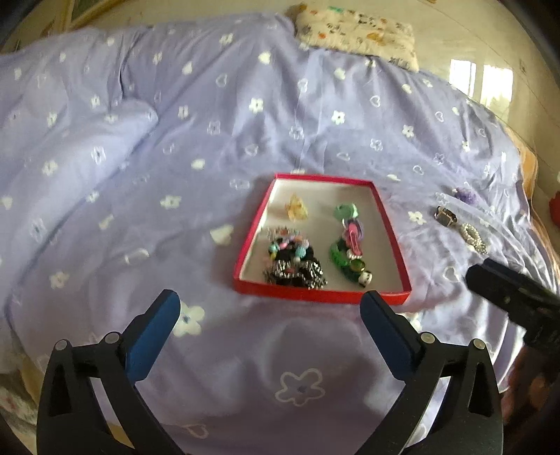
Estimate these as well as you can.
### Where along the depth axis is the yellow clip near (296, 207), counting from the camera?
35.2 centimetres

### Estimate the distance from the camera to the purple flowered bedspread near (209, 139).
54.9 centimetres

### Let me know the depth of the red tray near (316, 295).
22.7 centimetres

